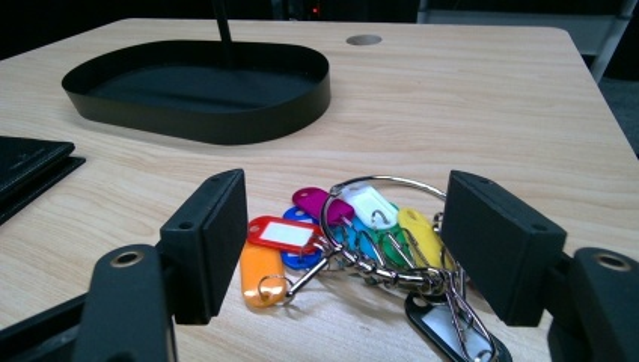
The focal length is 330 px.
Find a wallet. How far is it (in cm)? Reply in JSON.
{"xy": [38, 162], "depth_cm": 23.9}
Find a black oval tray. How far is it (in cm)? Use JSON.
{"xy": [163, 86], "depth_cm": 37.3}
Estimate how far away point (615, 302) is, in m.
0.052
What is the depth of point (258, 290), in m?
0.155
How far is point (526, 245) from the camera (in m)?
0.067
